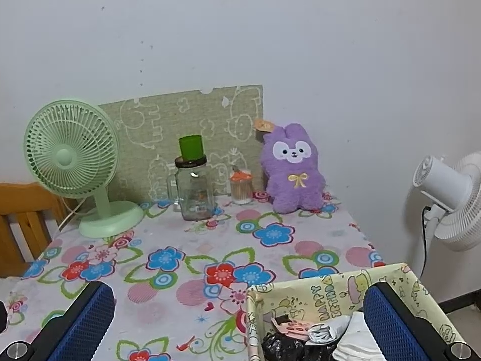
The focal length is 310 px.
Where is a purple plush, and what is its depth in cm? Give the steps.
Position in the image: (289, 159)
Edge pixels: (267, 174), (317, 163)
Size in pixels = sqrt((317 - 267)^2 + (174 - 163)^2) = 51 px
True size: about 12.0 cm
Distance = focal length * true size / size in pixels = 310 * 12.0 / 51 = 72.9 cm
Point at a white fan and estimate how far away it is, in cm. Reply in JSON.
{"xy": [468, 192], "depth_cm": 64.1}
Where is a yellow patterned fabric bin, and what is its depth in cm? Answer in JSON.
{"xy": [313, 298], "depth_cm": 32.6}
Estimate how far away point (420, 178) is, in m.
0.71
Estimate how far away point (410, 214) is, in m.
0.89
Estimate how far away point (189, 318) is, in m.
0.41
